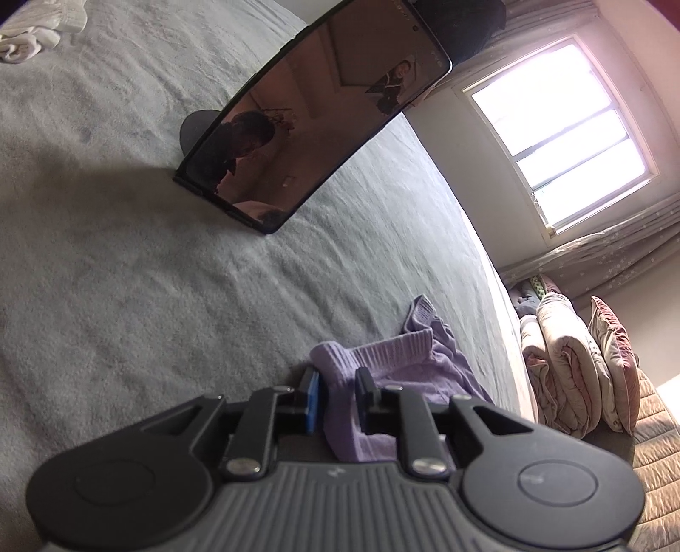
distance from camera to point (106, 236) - 4.0 in
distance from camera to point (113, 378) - 3.4 in
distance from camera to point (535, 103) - 72.3 in
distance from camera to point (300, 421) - 3.9 in
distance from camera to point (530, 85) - 70.4 in
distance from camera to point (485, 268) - 41.6 in
